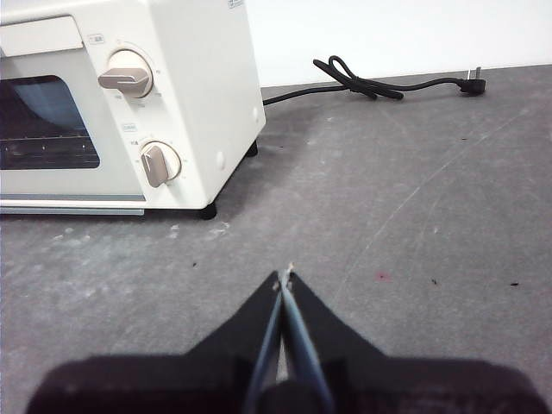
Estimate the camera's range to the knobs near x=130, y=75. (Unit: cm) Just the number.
28.3

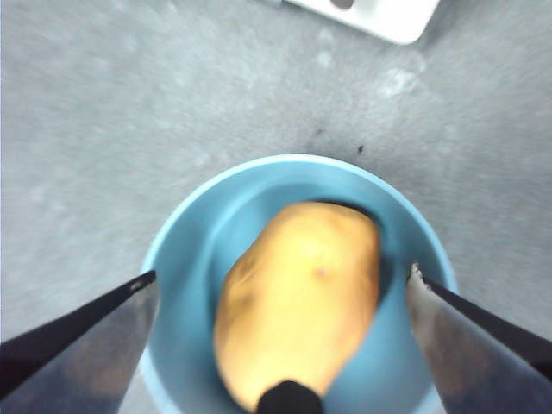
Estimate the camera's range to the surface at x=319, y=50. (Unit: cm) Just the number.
22.2

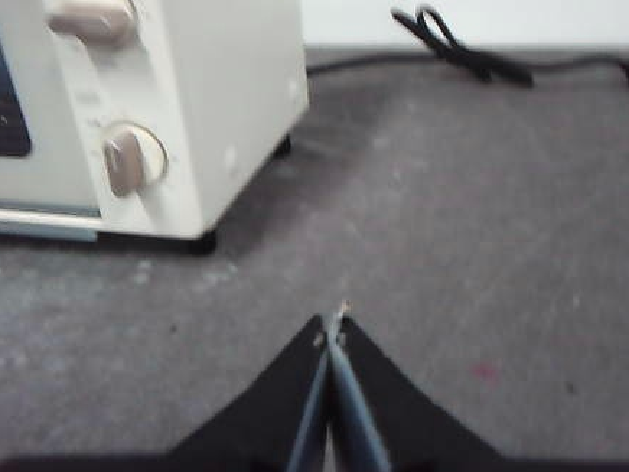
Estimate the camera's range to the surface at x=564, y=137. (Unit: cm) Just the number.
50.9

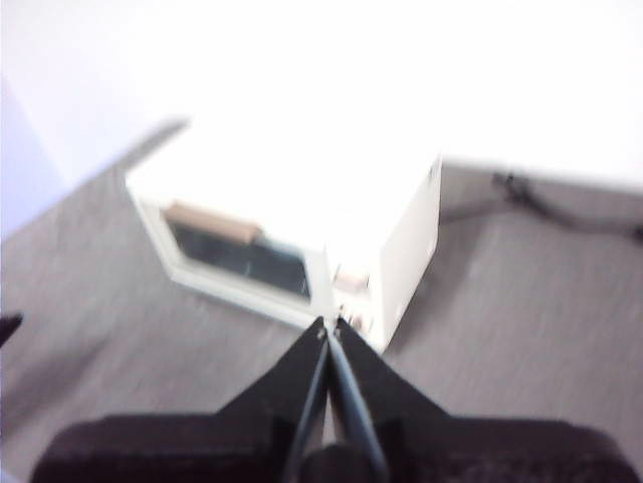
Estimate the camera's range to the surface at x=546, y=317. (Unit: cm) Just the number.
60.2

